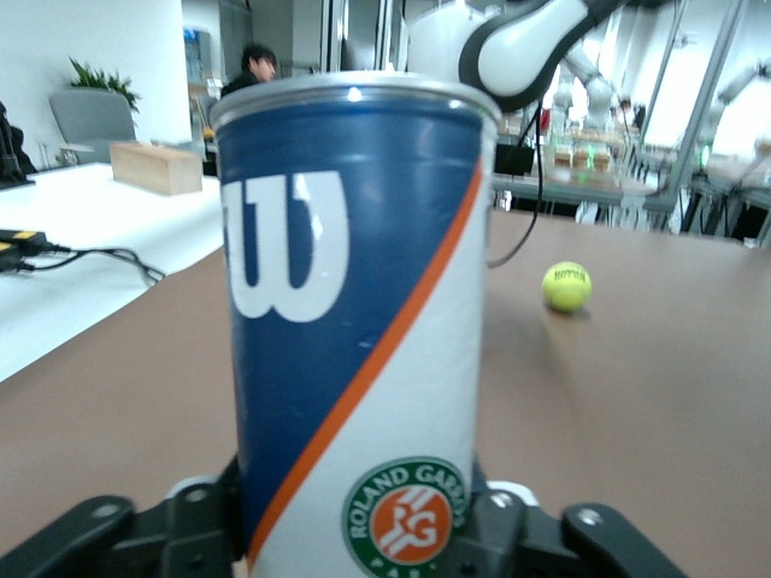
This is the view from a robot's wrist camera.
> What is the separation between the fingertips and the can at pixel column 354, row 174?
roughly 11.3 cm
